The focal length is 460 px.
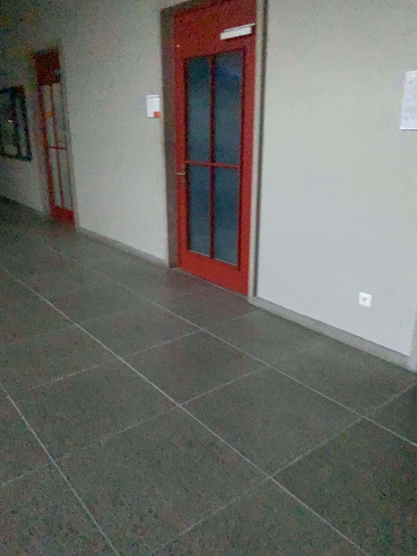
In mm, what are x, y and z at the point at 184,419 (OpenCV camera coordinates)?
(-118, 753, 2355)

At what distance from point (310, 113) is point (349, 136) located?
35 centimetres

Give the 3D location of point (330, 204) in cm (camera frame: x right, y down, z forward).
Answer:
(83, -46, 311)

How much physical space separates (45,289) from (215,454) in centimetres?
263

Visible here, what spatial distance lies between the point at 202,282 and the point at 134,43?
8.10ft

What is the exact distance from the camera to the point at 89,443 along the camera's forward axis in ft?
7.19

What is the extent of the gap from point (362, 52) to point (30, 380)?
2750mm

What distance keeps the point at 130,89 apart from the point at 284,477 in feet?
13.4

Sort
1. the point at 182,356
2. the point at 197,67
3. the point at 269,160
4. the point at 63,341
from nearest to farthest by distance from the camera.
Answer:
the point at 182,356, the point at 63,341, the point at 269,160, the point at 197,67

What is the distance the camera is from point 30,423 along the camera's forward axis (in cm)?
232

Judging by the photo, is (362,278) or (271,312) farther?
(271,312)

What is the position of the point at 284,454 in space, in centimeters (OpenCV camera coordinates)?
(35, 83, 211)

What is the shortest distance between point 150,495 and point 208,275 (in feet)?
8.82

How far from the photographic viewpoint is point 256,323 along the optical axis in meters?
3.48

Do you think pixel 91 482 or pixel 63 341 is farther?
pixel 63 341

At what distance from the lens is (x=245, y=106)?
3602 millimetres

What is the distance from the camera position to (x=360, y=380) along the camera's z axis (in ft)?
8.90

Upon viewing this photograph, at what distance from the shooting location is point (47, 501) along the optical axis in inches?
72.7

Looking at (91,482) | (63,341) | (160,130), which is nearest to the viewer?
(91,482)

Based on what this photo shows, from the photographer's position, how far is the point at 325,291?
10.8 ft

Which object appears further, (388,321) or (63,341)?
(63,341)

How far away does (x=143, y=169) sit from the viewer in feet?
15.8

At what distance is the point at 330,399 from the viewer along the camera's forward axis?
8.27ft
